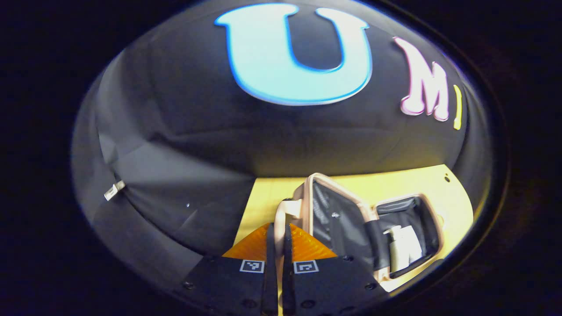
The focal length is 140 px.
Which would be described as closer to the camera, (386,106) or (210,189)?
(386,106)

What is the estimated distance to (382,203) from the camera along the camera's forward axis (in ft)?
1.062

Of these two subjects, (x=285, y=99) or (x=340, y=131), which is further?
(x=340, y=131)

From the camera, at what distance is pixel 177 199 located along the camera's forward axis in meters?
0.381

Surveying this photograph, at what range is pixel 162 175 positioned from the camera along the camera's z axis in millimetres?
334

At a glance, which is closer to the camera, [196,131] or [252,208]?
[196,131]

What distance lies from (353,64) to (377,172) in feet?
1.525

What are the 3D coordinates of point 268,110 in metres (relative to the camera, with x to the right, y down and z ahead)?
(-0.028, -0.128, 0.292)

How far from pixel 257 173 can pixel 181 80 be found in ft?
1.349

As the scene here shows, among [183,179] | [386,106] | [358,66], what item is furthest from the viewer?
[183,179]

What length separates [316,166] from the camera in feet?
1.491

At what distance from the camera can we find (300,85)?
242 mm

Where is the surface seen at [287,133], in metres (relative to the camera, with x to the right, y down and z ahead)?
(0.015, -0.081, 0.346)

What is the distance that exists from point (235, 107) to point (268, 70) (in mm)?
121

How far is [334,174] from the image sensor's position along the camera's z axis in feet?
1.631

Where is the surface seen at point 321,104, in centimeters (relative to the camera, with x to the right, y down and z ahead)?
(8.7, -14.0, 27.4)

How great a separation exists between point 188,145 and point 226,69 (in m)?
0.274

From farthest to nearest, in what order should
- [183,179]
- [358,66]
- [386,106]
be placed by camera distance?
[183,179] > [386,106] > [358,66]

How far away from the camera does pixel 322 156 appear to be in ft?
1.357

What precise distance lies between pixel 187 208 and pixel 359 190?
64.7 cm

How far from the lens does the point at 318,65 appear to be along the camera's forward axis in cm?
20.5

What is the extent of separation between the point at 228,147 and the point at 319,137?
25.3 cm

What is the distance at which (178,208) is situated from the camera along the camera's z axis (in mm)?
388
